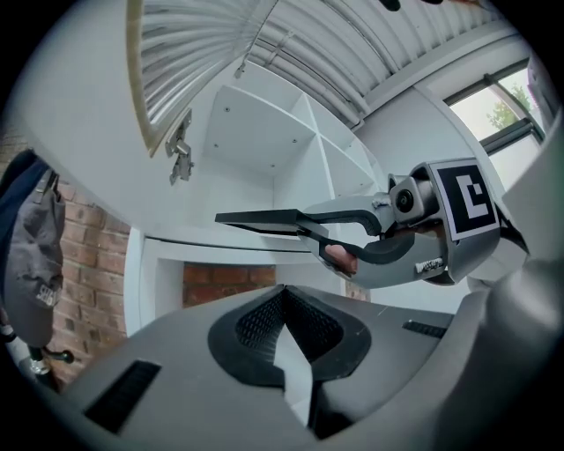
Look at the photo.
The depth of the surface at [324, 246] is 142 millimetres.
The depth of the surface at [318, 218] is 151 millimetres.
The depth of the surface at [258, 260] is 153 millimetres.
